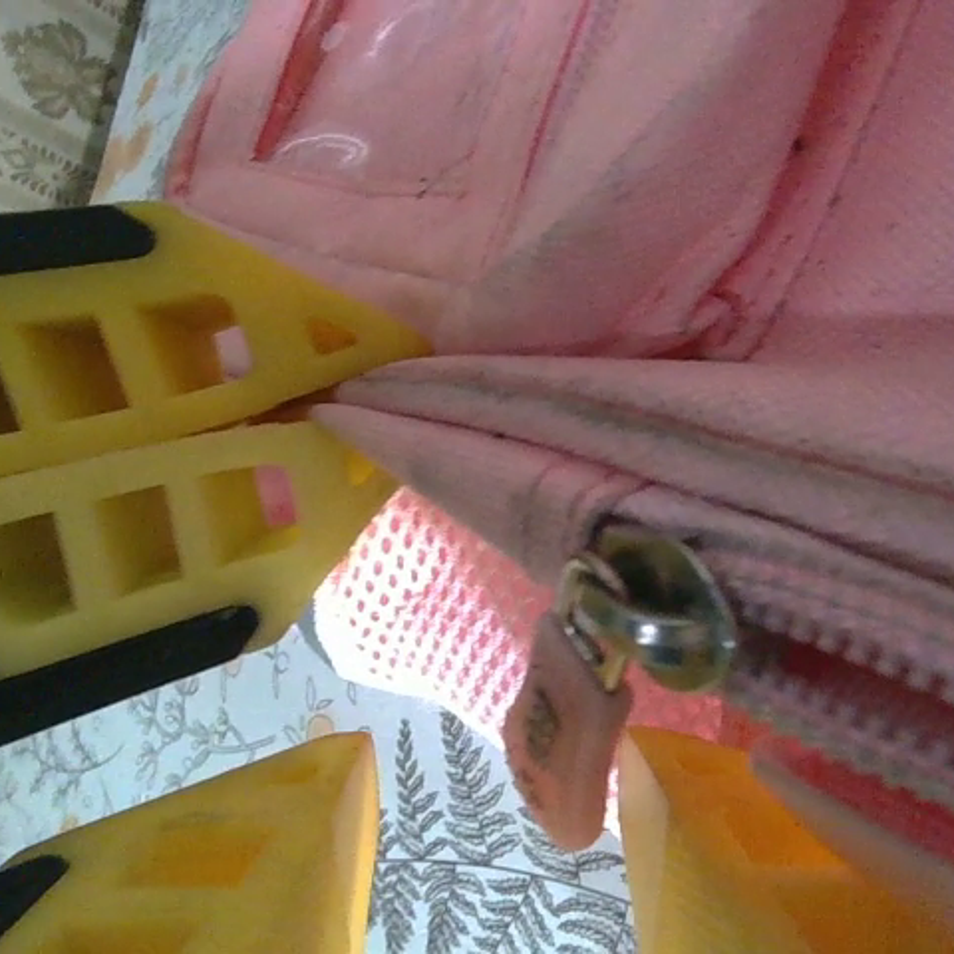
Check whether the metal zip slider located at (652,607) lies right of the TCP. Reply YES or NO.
YES
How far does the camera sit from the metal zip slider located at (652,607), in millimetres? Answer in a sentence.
In camera coordinates, the metal zip slider located at (652,607) has a depth of 58 mm.
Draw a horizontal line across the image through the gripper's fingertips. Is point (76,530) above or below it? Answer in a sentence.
Point (76,530) appears above the gripper's fingertips in the image.
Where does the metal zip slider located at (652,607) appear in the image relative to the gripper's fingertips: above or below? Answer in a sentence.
The metal zip slider located at (652,607) appears above the gripper's fingertips in the image.
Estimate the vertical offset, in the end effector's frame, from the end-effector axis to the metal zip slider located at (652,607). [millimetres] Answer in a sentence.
On the wrist cam picture, the metal zip slider located at (652,607) is away from where the fingers aim, vertically, by 38 mm up.
